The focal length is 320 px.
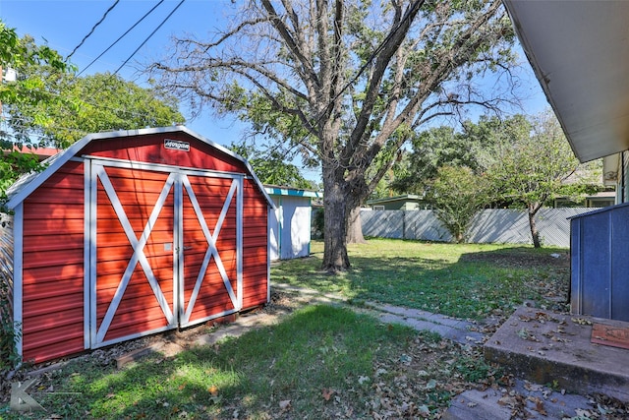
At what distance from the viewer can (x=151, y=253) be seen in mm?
3977

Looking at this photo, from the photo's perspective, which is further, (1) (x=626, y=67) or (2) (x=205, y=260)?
(2) (x=205, y=260)

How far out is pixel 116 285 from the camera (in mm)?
3668

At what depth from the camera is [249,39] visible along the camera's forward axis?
25.2ft

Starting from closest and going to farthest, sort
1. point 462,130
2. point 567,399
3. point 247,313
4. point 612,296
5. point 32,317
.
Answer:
point 567,399 < point 32,317 < point 612,296 < point 247,313 < point 462,130

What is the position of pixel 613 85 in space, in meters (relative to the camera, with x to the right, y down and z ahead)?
(2.92, -1.22, 3.15)

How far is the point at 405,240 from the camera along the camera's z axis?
17.6 m

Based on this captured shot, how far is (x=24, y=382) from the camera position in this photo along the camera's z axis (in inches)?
114

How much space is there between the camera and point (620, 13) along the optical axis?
6.47ft

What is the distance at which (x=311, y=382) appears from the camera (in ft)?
9.66

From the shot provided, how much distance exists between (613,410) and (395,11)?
7.08m

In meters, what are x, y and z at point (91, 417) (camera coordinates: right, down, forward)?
(-1.71, 1.59, 2.47)

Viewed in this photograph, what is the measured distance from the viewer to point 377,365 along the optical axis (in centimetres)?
322

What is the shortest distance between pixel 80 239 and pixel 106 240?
25 cm

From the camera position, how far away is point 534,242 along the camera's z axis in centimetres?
1253

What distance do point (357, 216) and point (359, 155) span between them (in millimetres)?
8023

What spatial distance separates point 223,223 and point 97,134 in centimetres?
192

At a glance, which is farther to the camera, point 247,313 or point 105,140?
point 247,313

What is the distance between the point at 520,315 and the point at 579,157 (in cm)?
483

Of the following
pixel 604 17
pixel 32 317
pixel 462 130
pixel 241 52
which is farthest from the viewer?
pixel 462 130

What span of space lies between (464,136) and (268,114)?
1709cm

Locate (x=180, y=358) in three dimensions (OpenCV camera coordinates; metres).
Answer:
(-1.43, 1.59, 3.45)

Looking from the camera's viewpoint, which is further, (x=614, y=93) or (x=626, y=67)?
(x=614, y=93)
